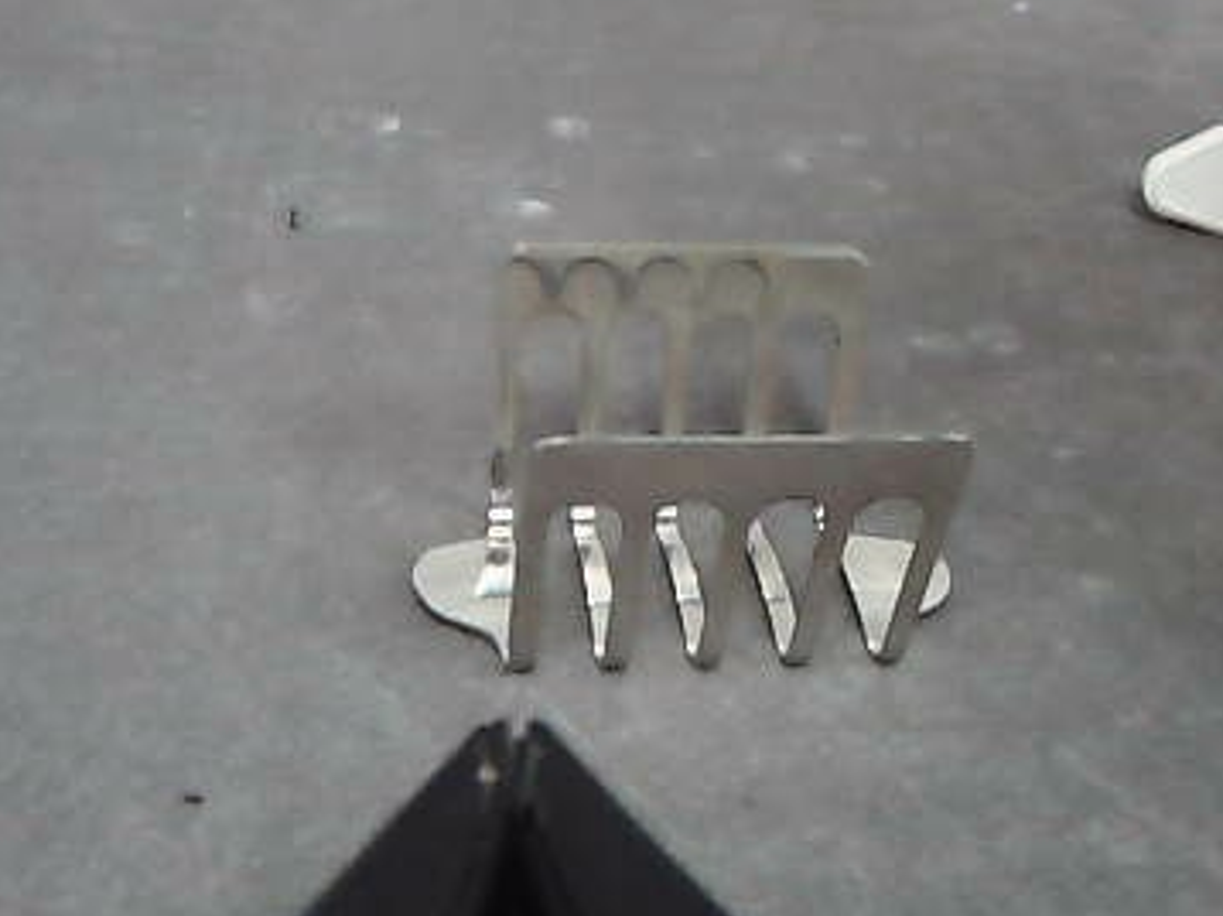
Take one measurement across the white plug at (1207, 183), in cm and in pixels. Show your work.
Physical size: about 3.4 cm
Edge pixels: (1207, 128), (1207, 230)
Size in pixels = 230 - 128 = 102 px
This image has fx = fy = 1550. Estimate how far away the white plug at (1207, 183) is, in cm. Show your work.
Depth = focal length * physical size / size in pixels = 1550 * 3.4 / 102 = 51.7 cm
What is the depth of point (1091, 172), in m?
0.542
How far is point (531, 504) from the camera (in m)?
0.285
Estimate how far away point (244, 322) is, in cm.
42.5
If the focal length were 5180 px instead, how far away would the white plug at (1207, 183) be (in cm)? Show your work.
Depth = focal length * physical size / size in pixels = 5180 * 3.4 / 102 = 172.7 cm
